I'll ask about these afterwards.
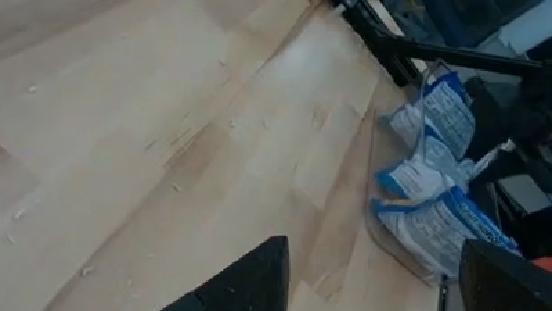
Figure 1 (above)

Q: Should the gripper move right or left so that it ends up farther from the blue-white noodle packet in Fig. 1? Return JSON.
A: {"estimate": "left"}
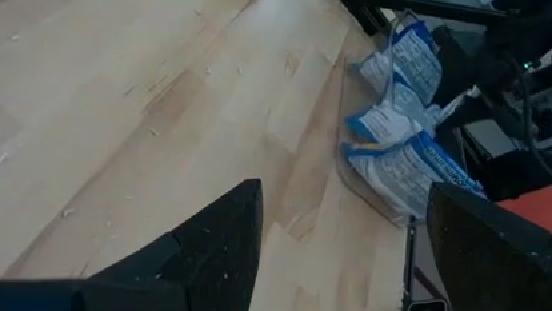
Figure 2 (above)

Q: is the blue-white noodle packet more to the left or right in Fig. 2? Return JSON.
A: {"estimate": "right"}
